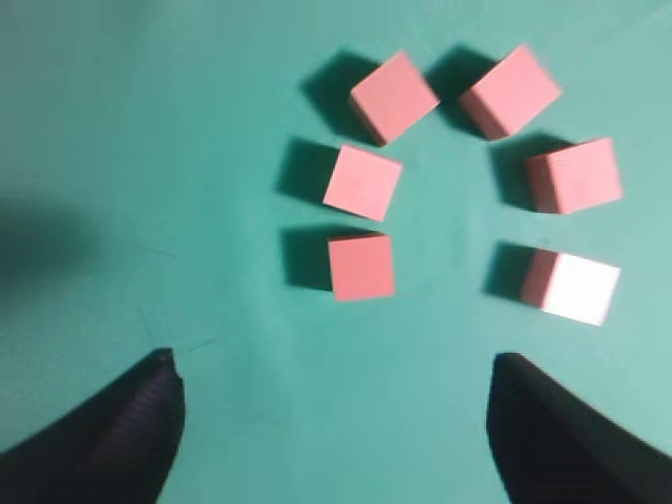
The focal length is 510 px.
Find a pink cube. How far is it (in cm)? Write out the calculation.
Pixel: (517, 89)
Opposite edges: (490, 71), (530, 120)
Size in pixels = √((530 − 490)² + (120 − 71)²) = 63 px
True size ≈ 3.0 cm
Distance from the camera = focal length × true size / size in pixels = 510 × 3.0 / 63 = 24.3 cm
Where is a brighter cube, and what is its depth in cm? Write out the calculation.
Pixel: (572, 179)
Opposite edges: (567, 148), (583, 208)
Size in pixels = √((583 − 567)² + (208 − 148)²) = 62 px
True size ≈ 3.0 cm
Distance from the camera = focal length × true size / size in pixels = 510 × 3.0 / 62 = 24.7 cm
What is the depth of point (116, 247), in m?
0.272
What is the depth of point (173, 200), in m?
0.270
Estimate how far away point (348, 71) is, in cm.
26.8
